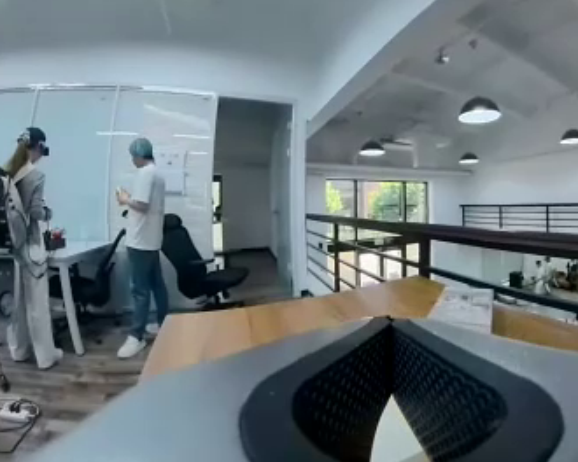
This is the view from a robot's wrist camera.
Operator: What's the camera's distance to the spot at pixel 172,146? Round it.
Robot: About 282 cm.
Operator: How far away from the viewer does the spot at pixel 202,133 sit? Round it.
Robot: About 288 cm.
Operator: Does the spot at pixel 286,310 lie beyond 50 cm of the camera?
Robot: Yep
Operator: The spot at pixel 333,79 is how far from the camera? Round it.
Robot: I'd estimate 224 cm.
